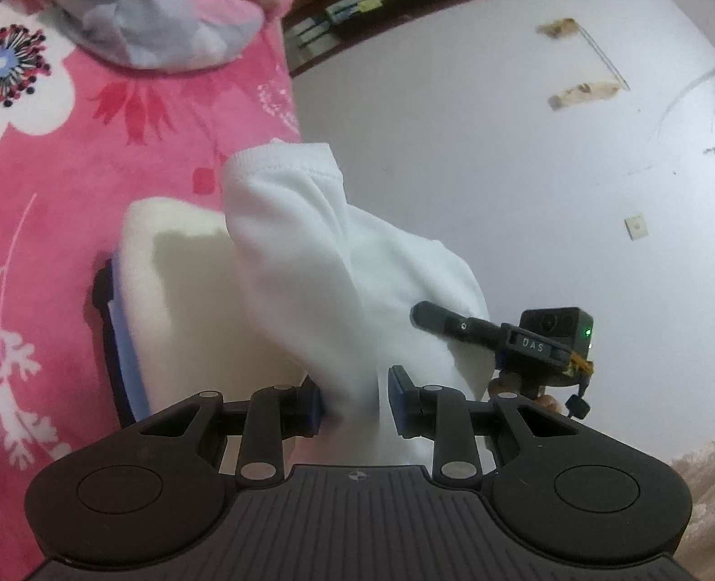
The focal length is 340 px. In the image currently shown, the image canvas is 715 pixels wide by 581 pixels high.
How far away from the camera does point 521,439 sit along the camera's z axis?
68 mm

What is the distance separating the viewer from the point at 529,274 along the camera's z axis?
110.1cm

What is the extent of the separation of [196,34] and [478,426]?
53.5 centimetres

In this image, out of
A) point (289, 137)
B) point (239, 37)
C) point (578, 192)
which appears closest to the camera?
point (239, 37)

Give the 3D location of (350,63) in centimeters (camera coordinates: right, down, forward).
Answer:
(-4.0, -117.4, 147.4)

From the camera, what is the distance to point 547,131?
1073 millimetres

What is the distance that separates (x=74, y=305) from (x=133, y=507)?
25.3cm

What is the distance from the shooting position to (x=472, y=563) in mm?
37

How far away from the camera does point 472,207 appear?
1.202m

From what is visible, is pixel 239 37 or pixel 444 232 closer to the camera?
pixel 239 37

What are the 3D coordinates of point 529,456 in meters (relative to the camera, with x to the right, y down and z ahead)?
(0.038, 0.036, 0.061)

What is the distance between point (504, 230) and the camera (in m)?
1.146

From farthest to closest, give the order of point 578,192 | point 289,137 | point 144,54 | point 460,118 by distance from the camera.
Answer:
point 460,118 → point 578,192 → point 289,137 → point 144,54

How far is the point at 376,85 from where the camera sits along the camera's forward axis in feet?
4.592

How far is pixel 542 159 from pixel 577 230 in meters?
0.302

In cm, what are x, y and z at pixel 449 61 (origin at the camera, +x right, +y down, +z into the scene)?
(41.7, -104.5, 125.2)

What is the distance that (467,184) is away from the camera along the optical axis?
3.974ft

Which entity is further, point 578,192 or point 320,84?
point 320,84

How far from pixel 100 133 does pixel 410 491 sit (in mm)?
405

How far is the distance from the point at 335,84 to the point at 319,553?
71.85 inches

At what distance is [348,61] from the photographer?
1.478 meters

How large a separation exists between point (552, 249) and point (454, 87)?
31.69 inches

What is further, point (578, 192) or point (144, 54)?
point (578, 192)
